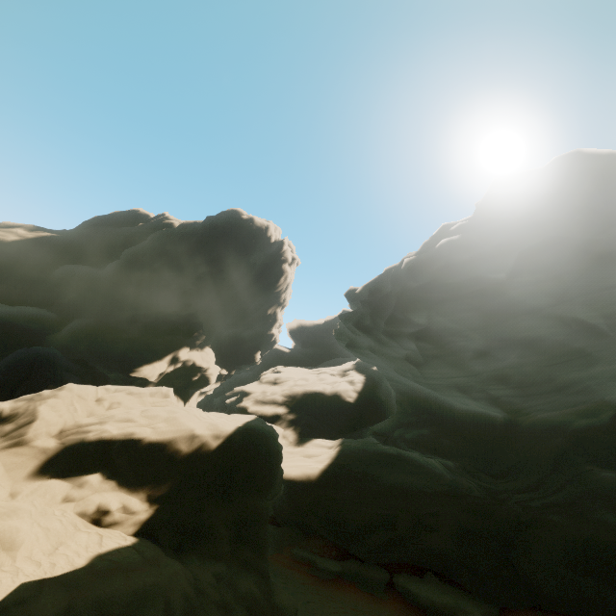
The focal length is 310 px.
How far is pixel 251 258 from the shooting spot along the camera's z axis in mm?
42469

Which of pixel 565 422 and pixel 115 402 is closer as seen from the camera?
pixel 115 402

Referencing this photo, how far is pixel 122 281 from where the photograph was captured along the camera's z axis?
1344 inches

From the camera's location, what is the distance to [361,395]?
1291 inches

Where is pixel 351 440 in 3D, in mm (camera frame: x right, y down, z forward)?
(3628, 10964, 25516)

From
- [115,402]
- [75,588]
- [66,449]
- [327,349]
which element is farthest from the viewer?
[327,349]

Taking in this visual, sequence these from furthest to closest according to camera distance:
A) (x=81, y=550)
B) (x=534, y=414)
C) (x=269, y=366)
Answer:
1. (x=269, y=366)
2. (x=534, y=414)
3. (x=81, y=550)

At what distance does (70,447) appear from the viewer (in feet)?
27.2

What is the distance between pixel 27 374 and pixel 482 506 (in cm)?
2999

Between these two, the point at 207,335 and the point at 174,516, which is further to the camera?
the point at 207,335

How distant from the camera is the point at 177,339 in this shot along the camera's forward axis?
31.3 meters

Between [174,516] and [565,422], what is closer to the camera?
[174,516]

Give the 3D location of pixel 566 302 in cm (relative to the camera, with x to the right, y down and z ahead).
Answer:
(875, -18, 1043)

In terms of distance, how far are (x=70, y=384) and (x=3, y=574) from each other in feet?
21.9

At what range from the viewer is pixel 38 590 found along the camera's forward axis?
15.3ft

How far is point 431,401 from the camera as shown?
64.5 feet

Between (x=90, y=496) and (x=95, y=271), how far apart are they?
35.4 metres

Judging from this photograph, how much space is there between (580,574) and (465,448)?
22.8ft

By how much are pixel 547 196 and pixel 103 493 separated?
15.6 meters

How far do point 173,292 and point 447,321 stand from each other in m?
31.0

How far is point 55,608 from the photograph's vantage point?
14.6 feet

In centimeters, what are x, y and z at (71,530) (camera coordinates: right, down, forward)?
(-473, 446, 617)

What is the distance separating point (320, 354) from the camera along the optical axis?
62.0 meters
